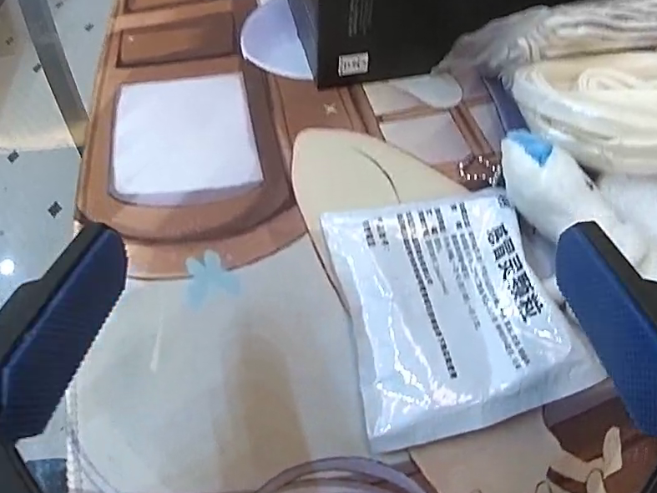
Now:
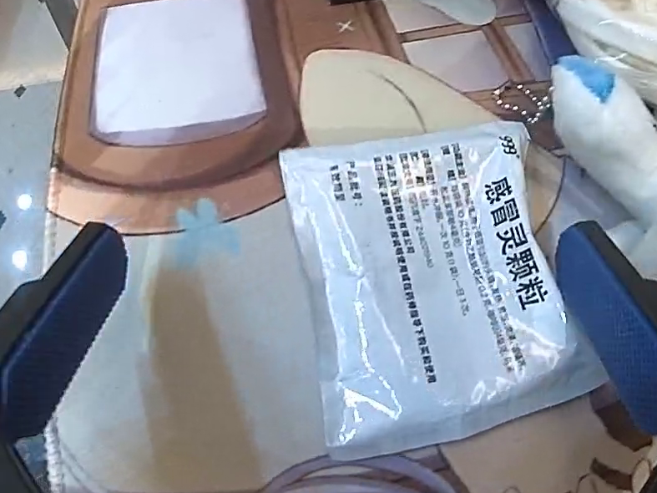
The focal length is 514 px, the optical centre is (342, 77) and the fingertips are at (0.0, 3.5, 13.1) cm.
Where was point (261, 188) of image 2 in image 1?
[259, 243]
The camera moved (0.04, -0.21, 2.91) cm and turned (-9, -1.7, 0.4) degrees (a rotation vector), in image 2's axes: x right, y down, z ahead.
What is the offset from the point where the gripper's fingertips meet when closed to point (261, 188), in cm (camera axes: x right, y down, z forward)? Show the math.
Match in image 1: (259, 243)
Lens distortion: too large to triangulate
Depth by eye: about 13.8 cm
Right of the camera = (x - centre x) * depth / focal length = (261 - 342) * 13.8 / 514 = -2.2 cm
Down from the camera = (y - centre y) * depth / focal length = (188 - 77) * 13.8 / 514 = 3.0 cm
From the fingertips = (right, down, depth) - fingertips = (-2.2, 3.0, 13.8) - (0.0, 3.5, 13.1) = (-2.2, -0.5, 0.7) cm
Would closing now pinch that exact spot? maybe
